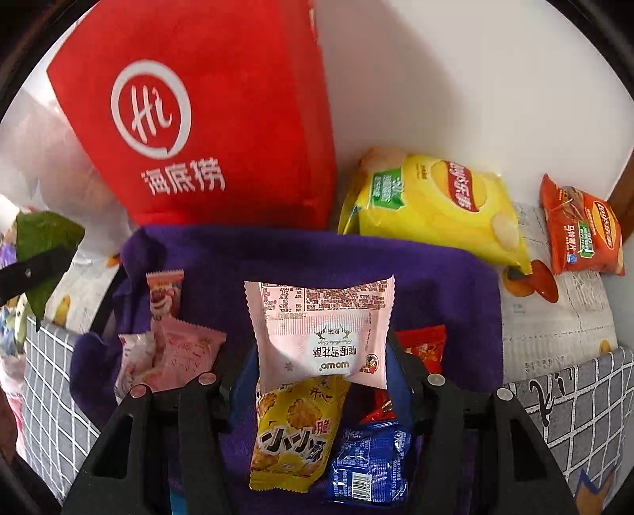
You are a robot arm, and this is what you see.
Pixel (x=231, y=238) appears at a camera distance of 20 centimetres.
Pixel (x=361, y=325) appears at a camera distance of 10 centimetres.
Pixel (x=476, y=361) appears at a camera distance of 12 centimetres.
Pixel (x=274, y=415) appears at a camera distance of 10 centimetres.
Pixel (x=160, y=141) appears at a camera distance of 13 centimetres.
Pixel (x=229, y=427) appears at a camera distance of 6 centimetres.
